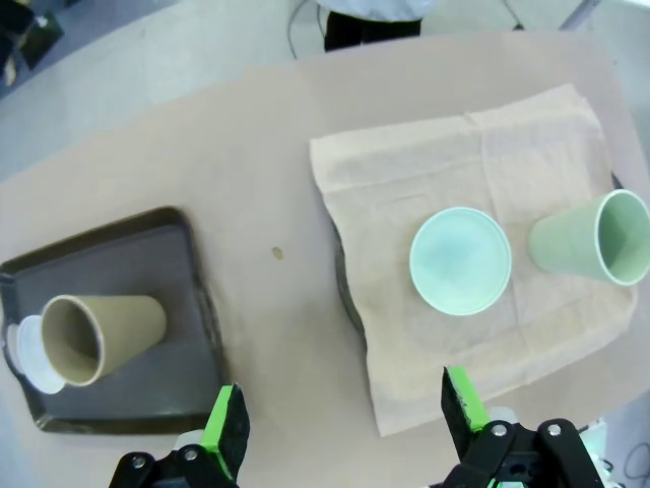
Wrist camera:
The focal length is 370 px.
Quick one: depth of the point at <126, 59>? Roughly 47.6 in.
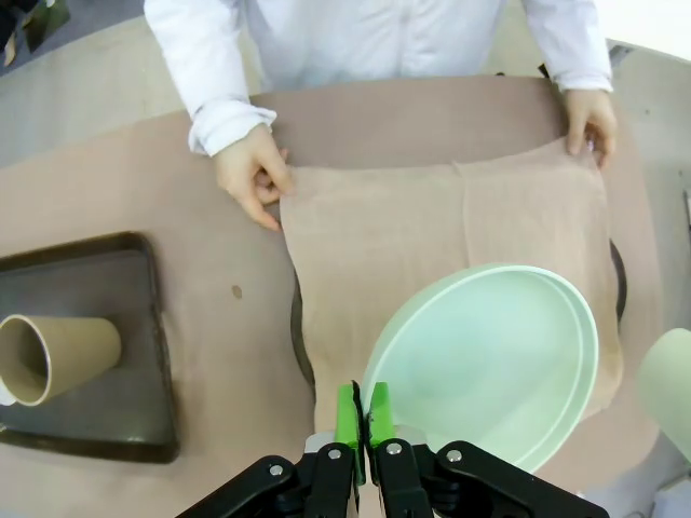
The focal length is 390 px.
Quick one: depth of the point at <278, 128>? Roughly 17.7 in.
